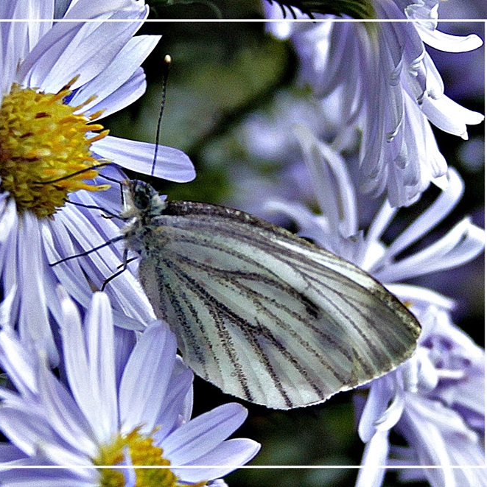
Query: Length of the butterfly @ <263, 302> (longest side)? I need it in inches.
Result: 1
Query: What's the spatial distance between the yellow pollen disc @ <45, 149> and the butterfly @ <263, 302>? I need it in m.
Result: 0.02
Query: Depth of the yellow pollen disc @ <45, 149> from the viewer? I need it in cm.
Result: 9
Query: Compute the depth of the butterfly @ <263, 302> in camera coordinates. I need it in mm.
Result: 93
